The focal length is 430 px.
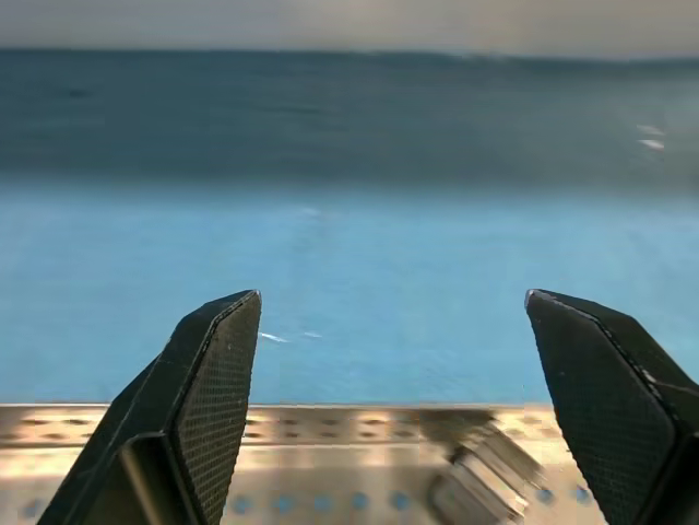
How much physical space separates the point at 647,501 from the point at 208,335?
73mm

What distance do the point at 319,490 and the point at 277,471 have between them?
0.059ft

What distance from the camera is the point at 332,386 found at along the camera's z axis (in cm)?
18.2

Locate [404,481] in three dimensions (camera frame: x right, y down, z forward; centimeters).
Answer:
(2.5, 8.8, 17.2)

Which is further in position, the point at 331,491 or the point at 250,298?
the point at 331,491

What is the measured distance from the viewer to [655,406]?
0.06 metres

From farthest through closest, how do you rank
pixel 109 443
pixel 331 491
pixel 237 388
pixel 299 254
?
1. pixel 299 254
2. pixel 331 491
3. pixel 237 388
4. pixel 109 443

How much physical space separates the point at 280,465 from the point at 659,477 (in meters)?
0.14

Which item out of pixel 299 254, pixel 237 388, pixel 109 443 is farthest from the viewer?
pixel 299 254

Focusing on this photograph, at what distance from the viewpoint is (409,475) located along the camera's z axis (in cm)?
17.4

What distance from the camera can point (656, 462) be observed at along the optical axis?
0.200ft

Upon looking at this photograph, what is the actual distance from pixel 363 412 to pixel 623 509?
10.3 centimetres

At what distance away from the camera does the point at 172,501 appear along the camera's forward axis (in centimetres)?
6.2

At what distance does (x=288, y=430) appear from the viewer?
16.9 cm

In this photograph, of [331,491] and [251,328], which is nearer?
[251,328]

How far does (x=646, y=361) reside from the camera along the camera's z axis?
0.220 feet

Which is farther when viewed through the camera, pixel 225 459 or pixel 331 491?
pixel 331 491

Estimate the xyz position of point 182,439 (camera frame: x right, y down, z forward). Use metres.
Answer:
(-0.022, 0.025, 0.061)

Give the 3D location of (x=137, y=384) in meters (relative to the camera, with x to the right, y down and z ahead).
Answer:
(-0.032, 0.019, 0.067)

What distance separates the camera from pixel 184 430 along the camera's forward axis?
61mm

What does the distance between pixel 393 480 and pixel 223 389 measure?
12.4 centimetres

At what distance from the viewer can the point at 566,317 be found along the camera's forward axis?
0.284 ft

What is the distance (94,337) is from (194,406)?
0.15 meters
